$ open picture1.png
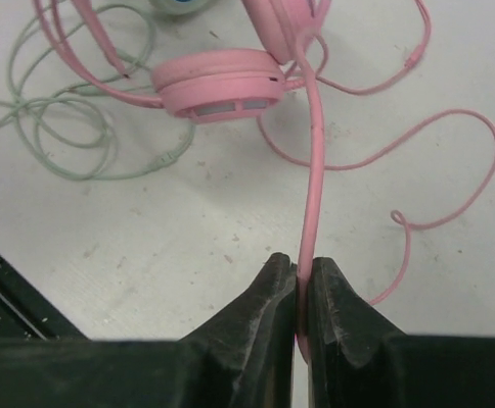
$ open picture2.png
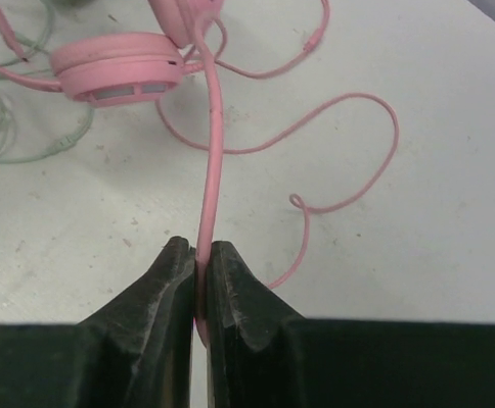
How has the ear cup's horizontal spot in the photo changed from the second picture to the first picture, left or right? Right
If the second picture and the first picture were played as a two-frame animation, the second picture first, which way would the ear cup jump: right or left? Right
